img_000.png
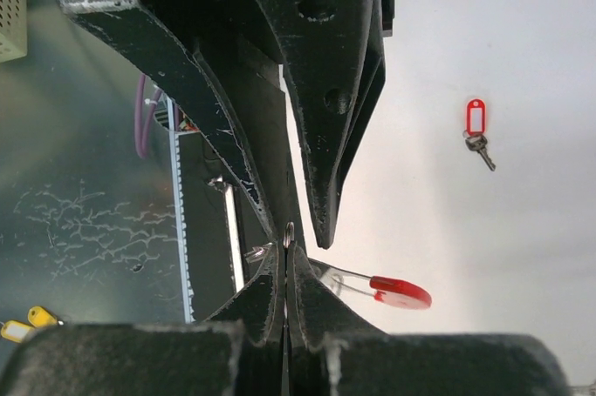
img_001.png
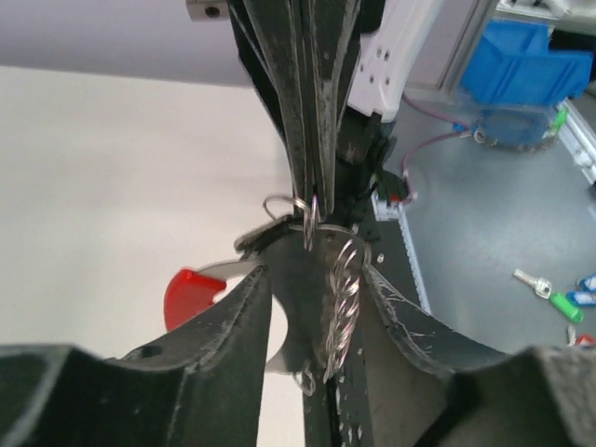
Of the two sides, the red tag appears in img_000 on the right.
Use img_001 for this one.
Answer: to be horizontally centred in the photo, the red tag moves right.
